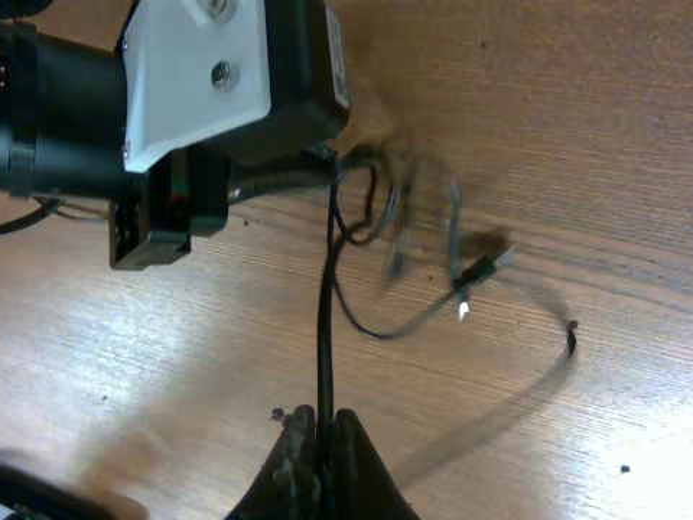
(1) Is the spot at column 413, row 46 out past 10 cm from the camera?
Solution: Yes.
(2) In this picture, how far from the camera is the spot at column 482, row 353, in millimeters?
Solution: Approx. 284 mm.
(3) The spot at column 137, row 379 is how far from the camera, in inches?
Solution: Approx. 15.0 in.
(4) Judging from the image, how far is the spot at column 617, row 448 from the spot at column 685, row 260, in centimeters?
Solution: Approx. 11.5 cm.
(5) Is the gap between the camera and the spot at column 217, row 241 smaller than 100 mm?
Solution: No.
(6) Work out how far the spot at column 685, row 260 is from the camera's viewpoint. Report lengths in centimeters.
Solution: Approx. 23.9 cm.
